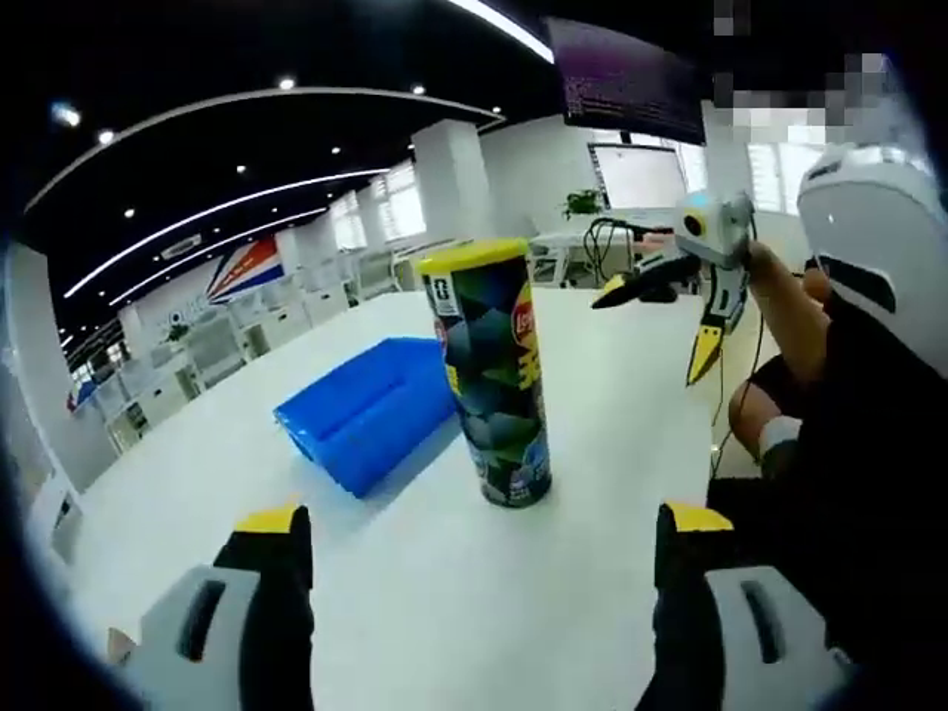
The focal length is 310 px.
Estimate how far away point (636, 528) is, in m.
0.20
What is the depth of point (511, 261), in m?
0.17
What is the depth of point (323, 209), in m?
5.41
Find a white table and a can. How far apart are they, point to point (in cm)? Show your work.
White table: pixel (416, 591), depth: about 18.8 cm
Can: pixel (492, 378), depth: about 19.1 cm
Difference across the image: about 17.6 cm
Depth difference = 19.1 - 18.8 = 0.3 cm
Distance = sqrt(difference across the image^2 + depth difference^2) = sqrt(17.6^2 + 0.3^2) = 17.6 cm
